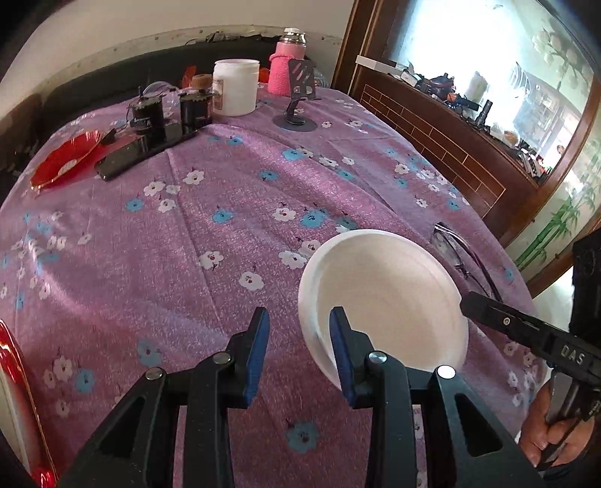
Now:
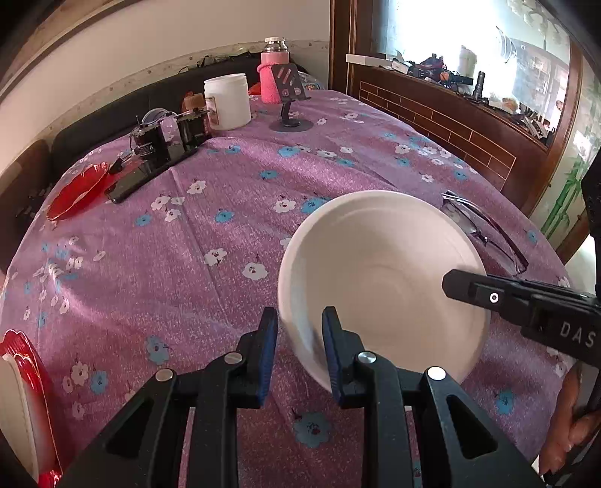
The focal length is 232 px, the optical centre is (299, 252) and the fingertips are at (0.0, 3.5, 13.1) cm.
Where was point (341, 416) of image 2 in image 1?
[328, 426]
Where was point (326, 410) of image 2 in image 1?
[316, 421]
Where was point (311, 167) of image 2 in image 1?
[313, 176]
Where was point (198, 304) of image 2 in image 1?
[192, 309]
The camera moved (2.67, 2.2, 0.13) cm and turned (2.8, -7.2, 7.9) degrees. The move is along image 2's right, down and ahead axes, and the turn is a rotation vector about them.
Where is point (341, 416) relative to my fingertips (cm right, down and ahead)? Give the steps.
Same point in image 1: (328, 426)
Lens distortion: too large to triangulate
Depth by eye: about 12.0 cm
Right of the camera: about 2.7 cm
Down from the camera: about 10.6 cm
From the fingertips = (right, down, depth) - fingertips = (2.7, 10.6, 12.0) - (0.0, 3.5, 13.1) = (2.7, 7.1, -1.1) cm
If I closed now, would that point be between the fingertips? no
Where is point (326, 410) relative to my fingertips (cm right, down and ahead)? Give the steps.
Same point in image 1: (316, 421)
Lens distortion: too large to triangulate
Depth by eye: about 12.3 cm
Right of the camera: about 1.7 cm
Down from the camera: about 10.2 cm
From the fingertips = (right, down, depth) - fingertips = (1.7, 10.2, 12.3) - (0.0, 3.5, 13.1) = (1.7, 6.7, -0.8) cm
If I closed now, would that point be between the fingertips? no
